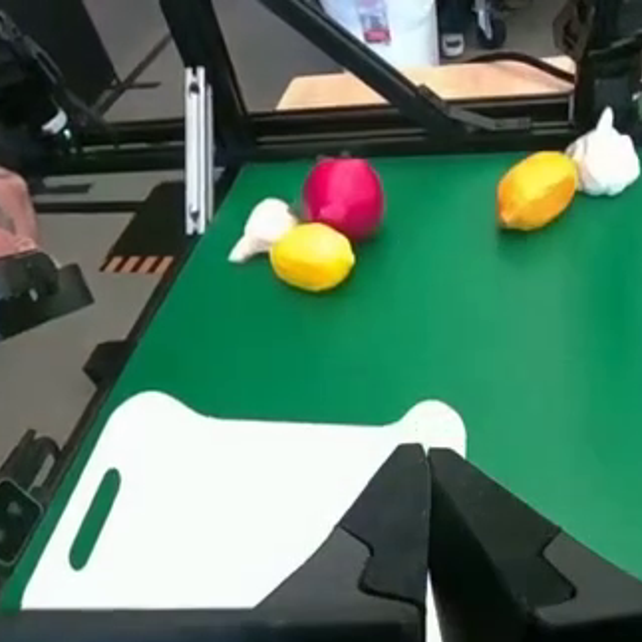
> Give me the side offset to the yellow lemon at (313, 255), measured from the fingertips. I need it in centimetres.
Relative to the jaws, the side-to-side position of the yellow lemon at (313, 255) is 5.5 cm left.
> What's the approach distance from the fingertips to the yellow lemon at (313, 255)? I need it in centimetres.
Along where the gripper points, the separation between its tips and the yellow lemon at (313, 255) is 39.1 cm.
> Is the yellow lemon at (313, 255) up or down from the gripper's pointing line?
For pointing at the yellow lemon at (313, 255), the required vertical shift in the end effector's frame is down.
